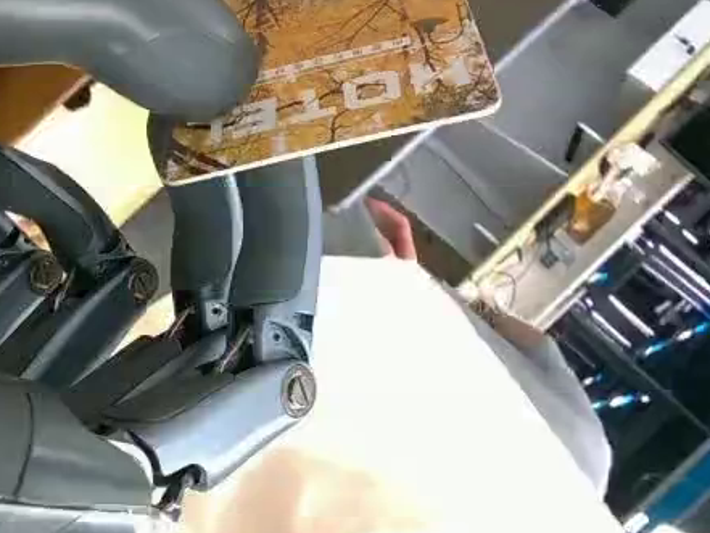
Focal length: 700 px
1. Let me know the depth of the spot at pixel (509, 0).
About 28.5 centimetres.
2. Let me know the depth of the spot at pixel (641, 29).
About 268.4 centimetres.
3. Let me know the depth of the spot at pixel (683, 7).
About 265.8 centimetres.
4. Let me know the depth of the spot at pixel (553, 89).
About 275.0 centimetres.
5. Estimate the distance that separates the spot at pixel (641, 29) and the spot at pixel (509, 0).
About 269.7 centimetres.
